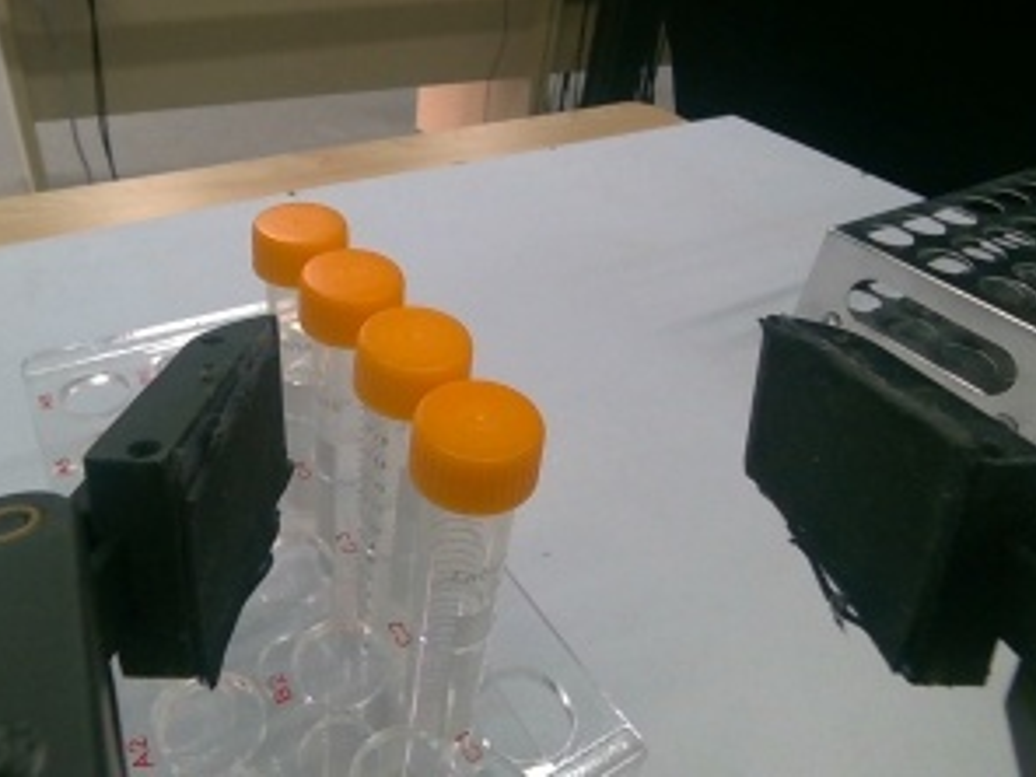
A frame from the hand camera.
Q1. Before I do anything, I need to know how wide the cap at column 481, row 425 is.
A1. Roughly 2.0 centimeters

Q2. Range to the cap at column 481, row 425?
A2. Roughly 11.7 centimeters

